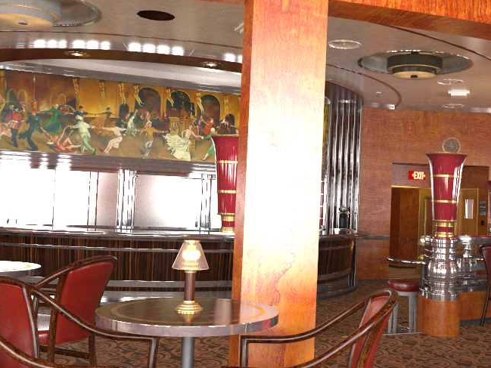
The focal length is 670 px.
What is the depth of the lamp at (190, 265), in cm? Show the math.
Endpoints: (190, 239), (190, 314)
True span ≈ 26.8 cm
Span in the image = 314 - 239 = 75 px
Depth = focal length · true span / span in the image = 670 · 26.8 / 75 = 239.4 cm
